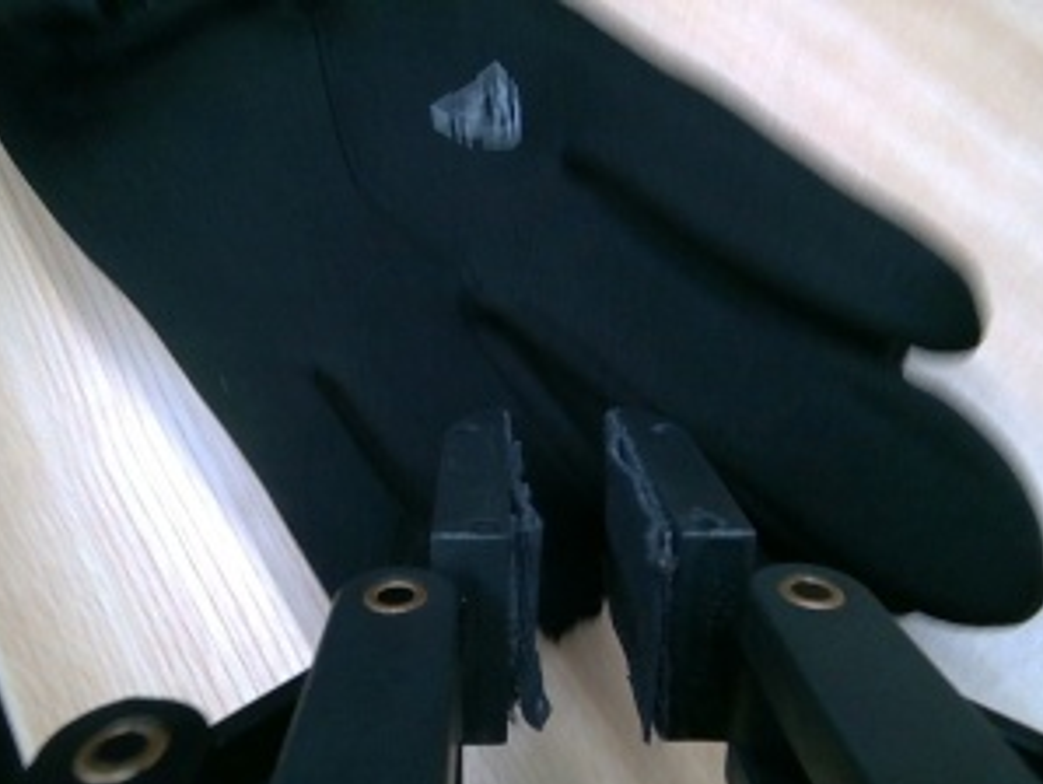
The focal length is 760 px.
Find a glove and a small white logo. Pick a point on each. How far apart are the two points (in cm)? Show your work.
Glove: pixel (428, 218), depth ~ 13.7 cm
Small white logo: pixel (477, 113), depth ~ 14.8 cm
Offset in the image plane ~ 2.5 cm
Depth offset = 14.8 - 13.7 = 1.1 cm
Straight-line distance = sqrt(offset in the image plane**2 + depth offset**2) = sqrt(2.5**2 + 1.1**2) = 2.7 cm
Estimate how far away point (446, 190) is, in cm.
14.0
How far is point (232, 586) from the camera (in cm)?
13.2
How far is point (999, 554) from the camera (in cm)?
9.3
